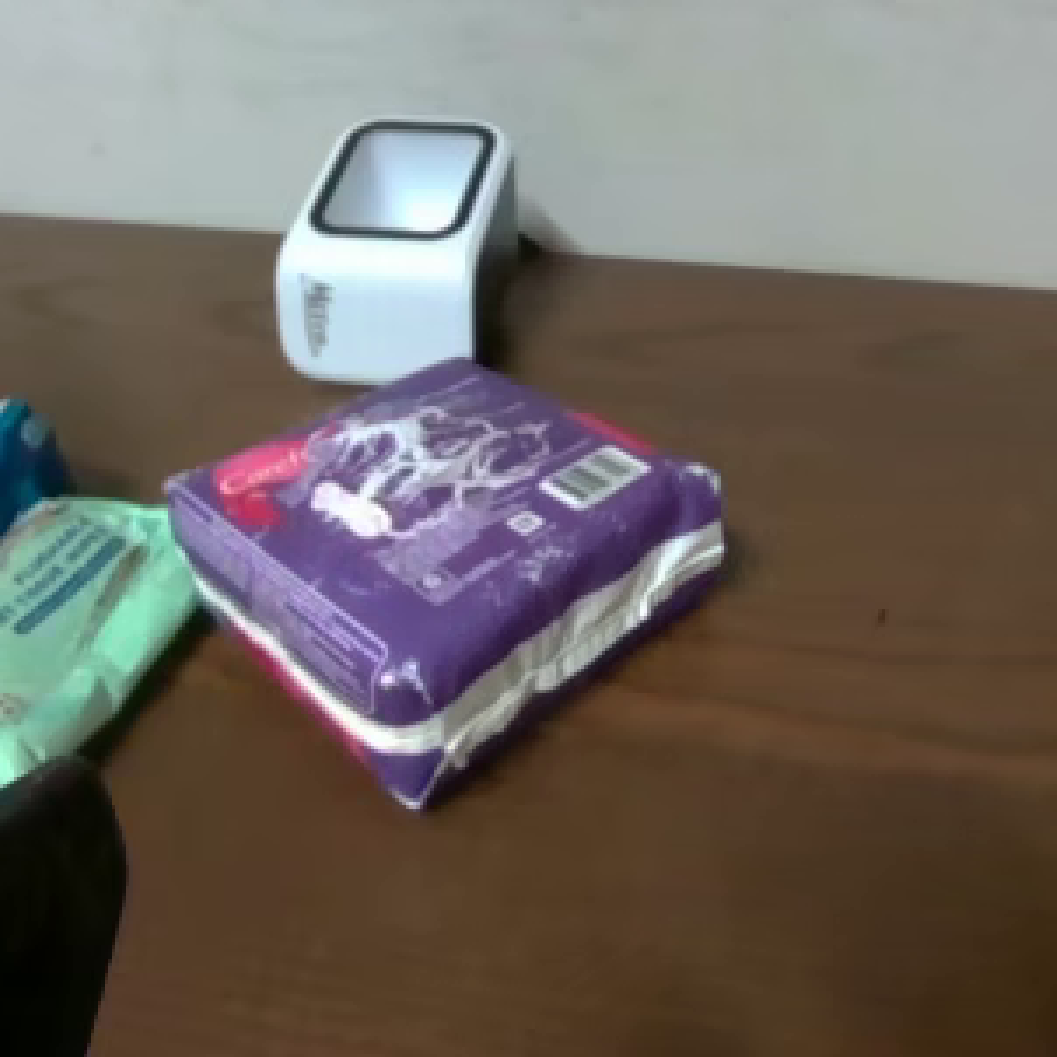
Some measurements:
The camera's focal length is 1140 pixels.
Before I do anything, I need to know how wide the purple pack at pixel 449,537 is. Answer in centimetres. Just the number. 12.0
